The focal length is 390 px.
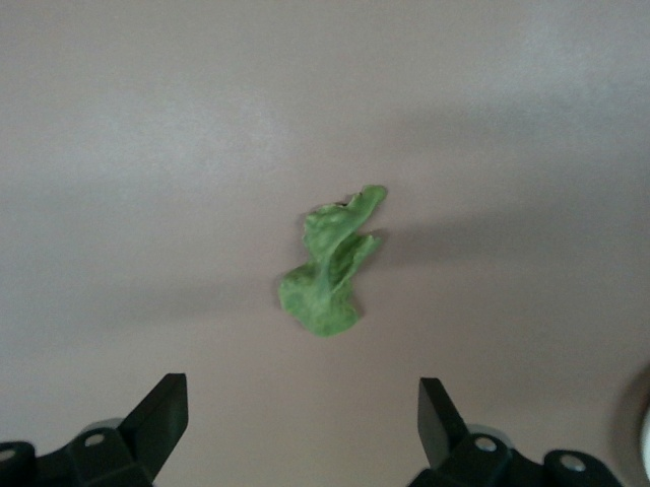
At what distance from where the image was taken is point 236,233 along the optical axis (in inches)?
13.02

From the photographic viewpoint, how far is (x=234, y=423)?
14.99 inches

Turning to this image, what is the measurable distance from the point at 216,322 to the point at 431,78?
0.269m

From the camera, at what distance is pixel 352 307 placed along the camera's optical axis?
1.107 ft

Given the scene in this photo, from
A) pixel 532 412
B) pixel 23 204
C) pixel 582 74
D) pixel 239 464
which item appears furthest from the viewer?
pixel 239 464

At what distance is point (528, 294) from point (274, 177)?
0.779 feet

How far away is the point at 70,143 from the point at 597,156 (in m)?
0.418

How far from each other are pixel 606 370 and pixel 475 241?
17.7 cm

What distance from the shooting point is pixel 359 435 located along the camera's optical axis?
0.381 metres

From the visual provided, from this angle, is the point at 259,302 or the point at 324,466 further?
the point at 324,466

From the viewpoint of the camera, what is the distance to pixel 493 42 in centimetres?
28.6

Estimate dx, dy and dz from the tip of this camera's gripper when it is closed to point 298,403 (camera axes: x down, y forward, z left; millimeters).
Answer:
(85, 209, 18)

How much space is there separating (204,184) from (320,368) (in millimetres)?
193

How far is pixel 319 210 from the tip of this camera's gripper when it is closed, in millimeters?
173

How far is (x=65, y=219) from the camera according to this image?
0.330 meters

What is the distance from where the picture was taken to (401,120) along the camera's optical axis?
0.992 feet

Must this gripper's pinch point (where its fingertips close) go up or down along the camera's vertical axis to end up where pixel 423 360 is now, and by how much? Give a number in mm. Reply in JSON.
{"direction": "down", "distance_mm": 40}

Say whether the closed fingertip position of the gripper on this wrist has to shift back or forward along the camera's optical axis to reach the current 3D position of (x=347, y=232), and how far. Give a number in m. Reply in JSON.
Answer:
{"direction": "forward", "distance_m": 0.132}

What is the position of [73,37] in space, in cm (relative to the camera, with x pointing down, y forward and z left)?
(-15.8, 29.2, 19.0)

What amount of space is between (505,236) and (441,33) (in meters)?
0.165

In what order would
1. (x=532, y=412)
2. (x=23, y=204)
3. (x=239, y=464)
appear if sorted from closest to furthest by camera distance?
(x=23, y=204) → (x=532, y=412) → (x=239, y=464)

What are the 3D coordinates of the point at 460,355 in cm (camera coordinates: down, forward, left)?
(9.7, 35.5, -12.0)

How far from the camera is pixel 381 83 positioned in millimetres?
296

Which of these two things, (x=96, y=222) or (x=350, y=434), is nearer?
(x=96, y=222)

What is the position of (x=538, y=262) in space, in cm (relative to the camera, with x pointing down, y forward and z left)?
(1.2, 32.9, -17.7)

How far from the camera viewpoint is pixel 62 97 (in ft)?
0.997
